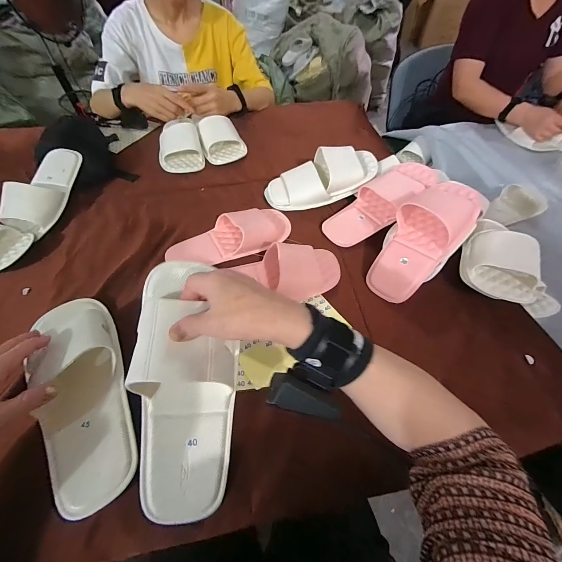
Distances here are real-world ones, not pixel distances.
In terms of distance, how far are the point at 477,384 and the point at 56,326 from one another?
0.596m

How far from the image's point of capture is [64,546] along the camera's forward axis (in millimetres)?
283

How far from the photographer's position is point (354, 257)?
51.2 cm

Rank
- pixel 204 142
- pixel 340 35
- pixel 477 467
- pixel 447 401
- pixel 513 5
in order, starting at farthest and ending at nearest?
pixel 340 35, pixel 513 5, pixel 204 142, pixel 447 401, pixel 477 467

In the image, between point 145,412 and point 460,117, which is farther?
point 460,117

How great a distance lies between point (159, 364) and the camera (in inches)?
10.58

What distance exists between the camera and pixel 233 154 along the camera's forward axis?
695mm

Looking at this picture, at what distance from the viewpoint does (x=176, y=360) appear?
27.6 cm

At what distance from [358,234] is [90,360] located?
0.485 metres

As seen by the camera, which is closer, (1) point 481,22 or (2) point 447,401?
(2) point 447,401

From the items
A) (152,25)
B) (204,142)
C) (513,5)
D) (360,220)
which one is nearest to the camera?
(360,220)

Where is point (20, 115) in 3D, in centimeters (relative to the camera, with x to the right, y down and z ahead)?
(-134.7, -85.4, 142.5)

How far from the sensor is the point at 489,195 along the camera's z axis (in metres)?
0.784

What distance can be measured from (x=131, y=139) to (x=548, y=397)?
3.318 ft

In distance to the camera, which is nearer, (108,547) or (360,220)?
(108,547)

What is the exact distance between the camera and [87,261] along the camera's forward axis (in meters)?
0.511

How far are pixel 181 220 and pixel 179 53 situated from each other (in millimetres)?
650

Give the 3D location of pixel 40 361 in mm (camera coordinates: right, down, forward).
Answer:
(-306, 103, 351)

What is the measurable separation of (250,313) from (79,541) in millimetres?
306

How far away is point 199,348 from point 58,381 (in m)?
0.211

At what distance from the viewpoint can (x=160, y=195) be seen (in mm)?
614

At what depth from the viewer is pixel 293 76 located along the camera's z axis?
1876 mm

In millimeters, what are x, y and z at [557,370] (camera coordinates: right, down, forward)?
(392, 127, 390)
